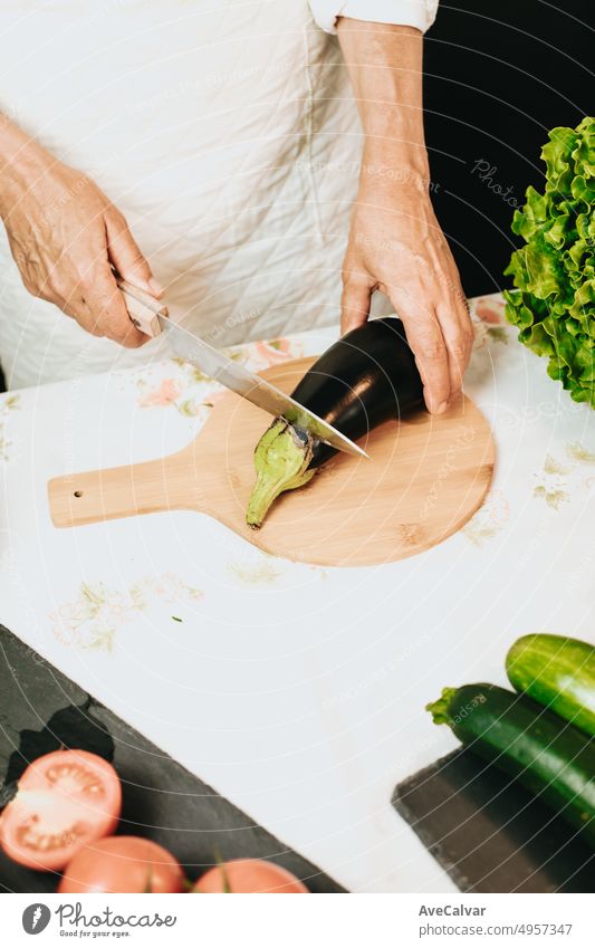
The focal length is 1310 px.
- How far is the wooden cutting board seen at (323, 509) from me, looking through this camera?
- Roughly 96.3 cm.
- what is distance of the spot at pixel (496, 645) to the camera
- 88.1 cm or so.
- How far off is the spot at pixel (449, 485) from whoever took this picture?
- Close to 97.1 cm.
- I'm checking: the tomato seen at (123, 868) further than 40 cm from the camera?
- Yes.
